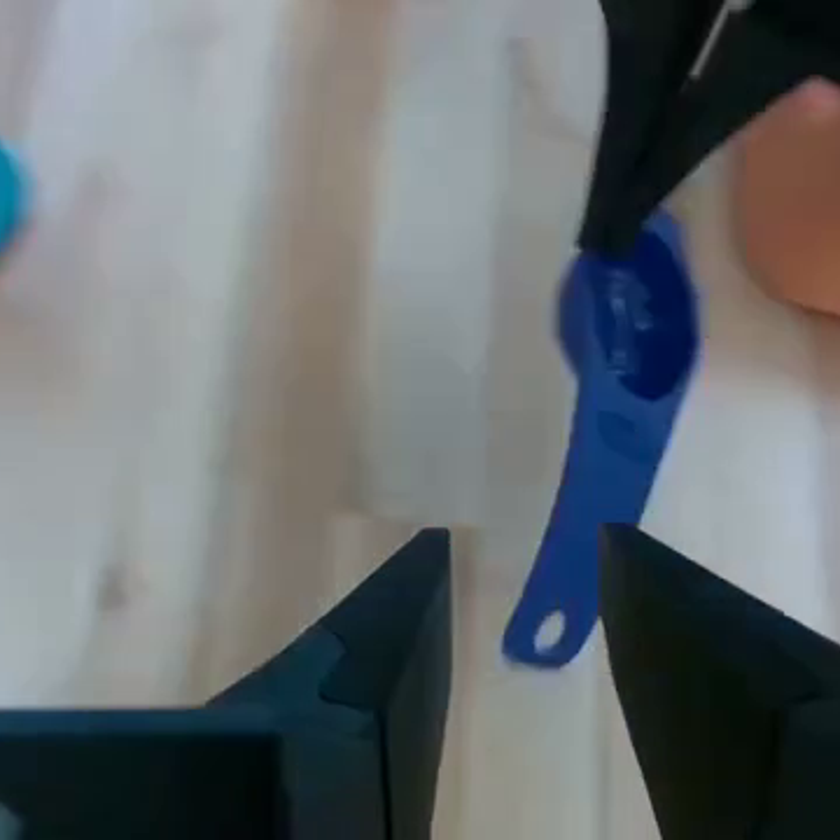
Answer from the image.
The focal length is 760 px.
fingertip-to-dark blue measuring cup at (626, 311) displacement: Right 3.7 cm, up 1.5 cm, forward 11.1 cm
